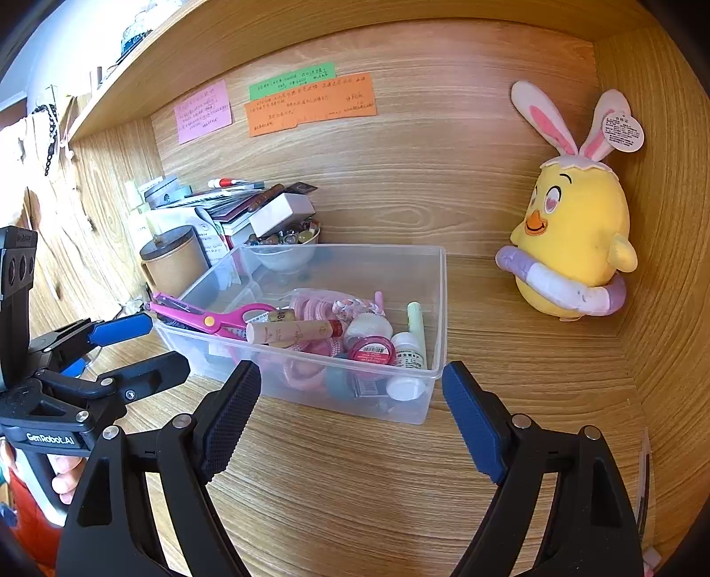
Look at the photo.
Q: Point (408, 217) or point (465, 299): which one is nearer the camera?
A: point (465, 299)
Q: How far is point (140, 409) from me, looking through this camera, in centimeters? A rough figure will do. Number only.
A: 22
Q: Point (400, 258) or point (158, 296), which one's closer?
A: point (158, 296)
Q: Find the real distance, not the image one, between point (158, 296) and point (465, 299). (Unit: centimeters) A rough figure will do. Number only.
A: 33
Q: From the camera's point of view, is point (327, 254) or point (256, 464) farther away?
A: point (327, 254)
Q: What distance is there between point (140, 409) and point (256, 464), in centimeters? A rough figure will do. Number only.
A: 17
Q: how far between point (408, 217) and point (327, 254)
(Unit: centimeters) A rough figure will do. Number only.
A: 15
